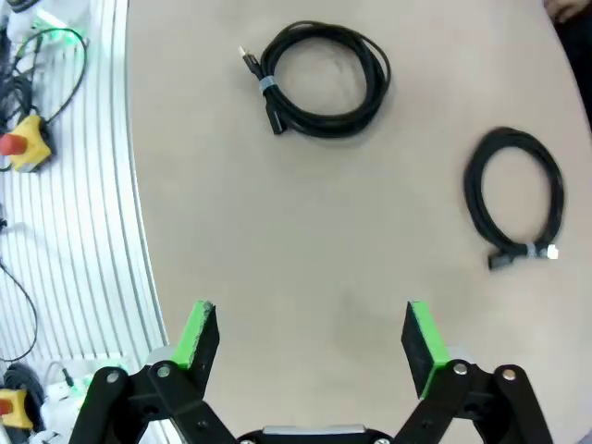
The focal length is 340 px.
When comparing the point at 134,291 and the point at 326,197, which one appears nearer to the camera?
the point at 326,197

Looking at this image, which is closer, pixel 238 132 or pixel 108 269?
pixel 238 132

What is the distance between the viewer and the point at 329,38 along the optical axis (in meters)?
0.322

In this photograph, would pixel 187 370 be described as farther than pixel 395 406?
No

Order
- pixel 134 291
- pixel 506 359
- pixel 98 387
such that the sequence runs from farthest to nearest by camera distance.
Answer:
pixel 134 291, pixel 506 359, pixel 98 387

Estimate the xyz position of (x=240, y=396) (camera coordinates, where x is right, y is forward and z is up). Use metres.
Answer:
(-0.062, 0.331, -0.184)

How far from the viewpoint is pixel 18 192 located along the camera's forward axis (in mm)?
486

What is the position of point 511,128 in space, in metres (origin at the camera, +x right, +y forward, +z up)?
(0.251, 0.322, 0.118)

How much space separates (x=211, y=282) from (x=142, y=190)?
0.125 meters

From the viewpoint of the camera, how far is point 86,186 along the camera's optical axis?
48.2 cm

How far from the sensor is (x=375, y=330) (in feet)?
1.083

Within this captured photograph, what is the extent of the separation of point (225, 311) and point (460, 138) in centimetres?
31.4

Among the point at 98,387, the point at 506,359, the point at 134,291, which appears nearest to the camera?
the point at 98,387

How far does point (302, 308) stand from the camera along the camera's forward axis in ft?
1.085

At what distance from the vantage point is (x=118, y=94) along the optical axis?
48.1cm

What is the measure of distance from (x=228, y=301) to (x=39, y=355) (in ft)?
1.610

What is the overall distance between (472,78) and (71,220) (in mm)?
635

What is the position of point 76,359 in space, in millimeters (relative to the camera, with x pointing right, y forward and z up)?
(-393, 470, -233)

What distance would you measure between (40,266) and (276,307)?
477mm

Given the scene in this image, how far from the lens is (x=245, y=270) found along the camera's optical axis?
13.05 inches

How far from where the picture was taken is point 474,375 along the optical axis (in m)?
0.095

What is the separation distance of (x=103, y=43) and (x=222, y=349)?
575 millimetres

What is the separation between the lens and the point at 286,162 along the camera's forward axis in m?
0.331
